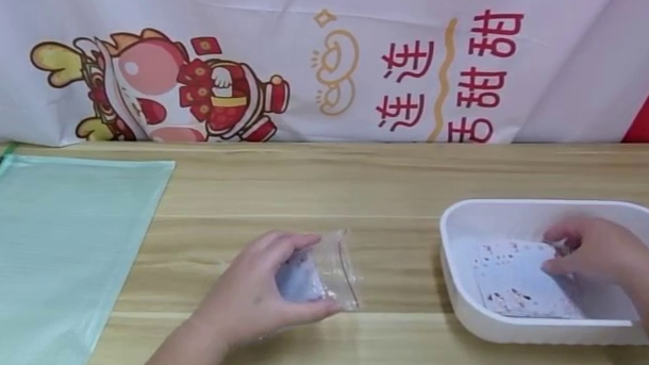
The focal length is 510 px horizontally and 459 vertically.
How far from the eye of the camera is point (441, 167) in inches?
27.88

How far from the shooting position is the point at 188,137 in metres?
0.741

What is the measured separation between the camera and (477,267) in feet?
1.895

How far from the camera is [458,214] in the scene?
54.9 cm

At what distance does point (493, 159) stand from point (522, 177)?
0.172 ft

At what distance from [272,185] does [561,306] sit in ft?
1.191

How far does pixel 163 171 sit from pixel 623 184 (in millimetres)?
603

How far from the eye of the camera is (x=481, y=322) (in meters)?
0.488

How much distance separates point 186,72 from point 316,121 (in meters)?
0.197

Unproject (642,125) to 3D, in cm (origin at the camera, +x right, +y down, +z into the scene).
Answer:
(45.9, -9.3, 76.0)

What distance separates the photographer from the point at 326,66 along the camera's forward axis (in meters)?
0.679

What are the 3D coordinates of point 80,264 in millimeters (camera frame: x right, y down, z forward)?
(-271, 101, 560)

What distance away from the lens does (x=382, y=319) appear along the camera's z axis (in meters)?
0.518

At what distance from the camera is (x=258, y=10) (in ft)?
1.993

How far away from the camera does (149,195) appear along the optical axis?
637 millimetres

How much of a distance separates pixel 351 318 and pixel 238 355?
0.117m

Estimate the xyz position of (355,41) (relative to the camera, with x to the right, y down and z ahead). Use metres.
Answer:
(0.040, -0.205, 0.662)
